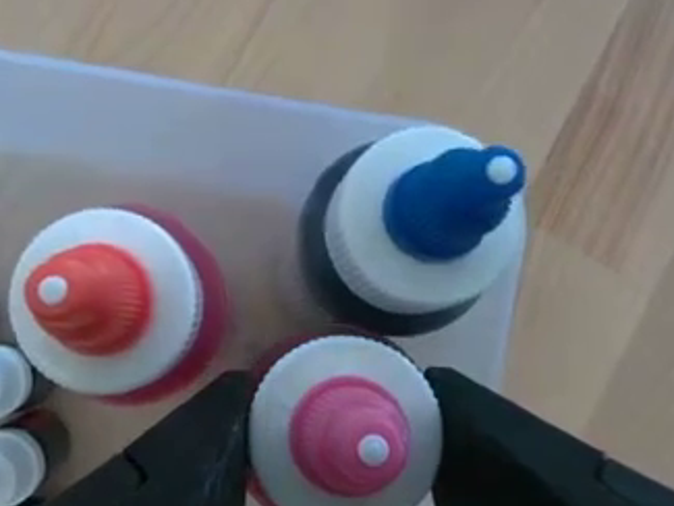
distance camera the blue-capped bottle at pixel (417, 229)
100 mm

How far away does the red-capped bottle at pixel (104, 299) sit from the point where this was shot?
89 mm

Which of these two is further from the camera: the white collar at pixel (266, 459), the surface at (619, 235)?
The surface at (619, 235)

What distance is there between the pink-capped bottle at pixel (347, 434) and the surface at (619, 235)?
154 mm

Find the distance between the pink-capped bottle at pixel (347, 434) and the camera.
86 mm

